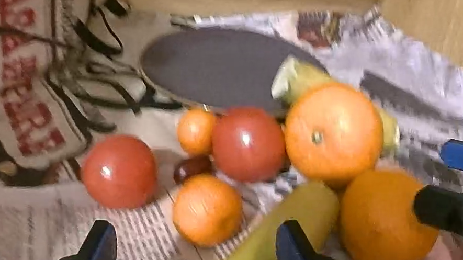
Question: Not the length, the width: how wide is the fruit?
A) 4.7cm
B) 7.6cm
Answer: A)

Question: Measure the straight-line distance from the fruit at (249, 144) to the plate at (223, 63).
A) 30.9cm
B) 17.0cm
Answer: B)

